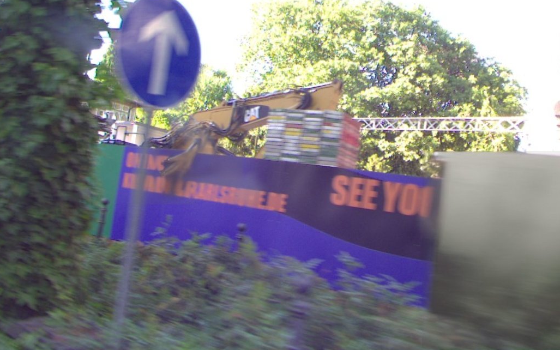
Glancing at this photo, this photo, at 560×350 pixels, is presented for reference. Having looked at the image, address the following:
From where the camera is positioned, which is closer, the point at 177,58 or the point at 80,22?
the point at 177,58

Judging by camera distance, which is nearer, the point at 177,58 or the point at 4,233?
the point at 177,58

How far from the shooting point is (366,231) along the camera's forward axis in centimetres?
641

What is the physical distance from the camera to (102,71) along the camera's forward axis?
4662mm

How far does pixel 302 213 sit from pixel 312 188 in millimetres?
335

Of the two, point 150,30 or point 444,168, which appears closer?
point 150,30

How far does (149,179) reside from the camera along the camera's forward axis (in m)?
8.37

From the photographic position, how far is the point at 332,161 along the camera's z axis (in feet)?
23.3

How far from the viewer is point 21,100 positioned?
3.75 metres

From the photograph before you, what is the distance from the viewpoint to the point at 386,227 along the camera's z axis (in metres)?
6.31

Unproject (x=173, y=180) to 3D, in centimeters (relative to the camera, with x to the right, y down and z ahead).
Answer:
(-155, 8, 794)

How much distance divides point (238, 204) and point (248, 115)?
6.60 meters

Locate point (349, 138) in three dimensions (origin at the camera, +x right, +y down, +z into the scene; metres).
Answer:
(0.96, -0.48, 7.30)

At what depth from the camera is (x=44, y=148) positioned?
376 cm

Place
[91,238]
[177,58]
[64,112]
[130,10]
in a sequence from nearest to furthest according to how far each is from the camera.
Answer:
1. [130,10]
2. [177,58]
3. [64,112]
4. [91,238]

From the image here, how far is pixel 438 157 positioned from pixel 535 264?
123 ft

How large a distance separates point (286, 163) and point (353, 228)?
1511 mm

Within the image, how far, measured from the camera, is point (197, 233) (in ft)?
25.1

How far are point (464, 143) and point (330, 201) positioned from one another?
38160 millimetres

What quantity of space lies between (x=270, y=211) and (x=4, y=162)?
395 centimetres

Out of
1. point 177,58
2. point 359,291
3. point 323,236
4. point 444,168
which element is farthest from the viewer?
point 444,168

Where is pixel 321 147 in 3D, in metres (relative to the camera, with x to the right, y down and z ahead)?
(0.56, -0.35, 7.20)

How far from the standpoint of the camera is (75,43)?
12.9ft
